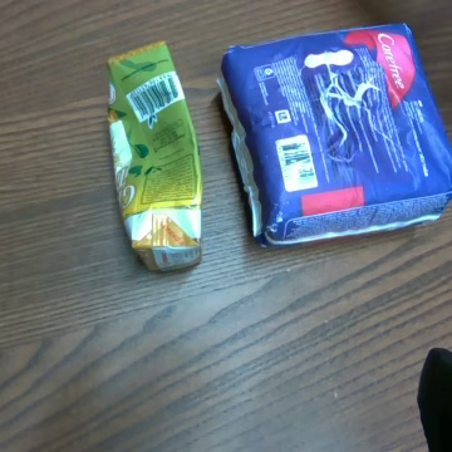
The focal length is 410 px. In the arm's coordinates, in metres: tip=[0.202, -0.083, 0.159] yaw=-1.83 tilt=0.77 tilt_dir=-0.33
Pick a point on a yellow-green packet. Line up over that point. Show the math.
Yellow-green packet: pixel (153, 139)
Where the gripper would land: (179, 361)
Offset right in the image ≈ -0.019 m
Offset up in the image ≈ 0.130 m
Image right, in the arm's axes = (cos(yaw), sin(yaw)) = (cos(-1.83), sin(-1.83)) = (-0.256, -0.967)
Image up, in the arm's axes = (-sin(yaw), cos(yaw)) = (0.967, -0.256)
Move = offset right × image right + offset up × image up = -0.019 × (-0.256, -0.967) + 0.130 × (0.967, -0.256) = (0.131, -0.015) m
Goal = tip + move = (0.202, -0.083) + (0.131, -0.015) = (0.333, -0.098) m
Distance to move = √(0.131² + (-0.015)²) = 0.132 m
Lined up before the move (within 0.02 m)? 0.132 ≥ 0.02, so no
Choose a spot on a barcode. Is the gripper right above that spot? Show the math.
Barcode: pixel (160, 93)
Where the gripper would land: (179, 361)
Offset right in the image ≈ -0.016 m
Offset up in the image ≈ 0.152 m
Image right, in the arm's axes = (cos(yaw), sin(yaw)) = (cos(-1.83), sin(-1.83)) = (-0.256, -0.967)
Image up, in the arm's axes = (-sin(yaw), cos(yaw)) = (0.967, -0.256)
Move = offset right × image right + offset up × image up = -0.016 × (-0.256, -0.967) + 0.152 × (0.967, -0.256) = (0.151, -0.023) m
Goal = tip + move = (0.202, -0.083) + (0.151, -0.023) = (0.353, -0.106) m
Distance to move = √(0.151² + (-0.023)²) = 0.153 m
Lined up (within 0.02 m)? 0.153 ≥ 0.02, so no
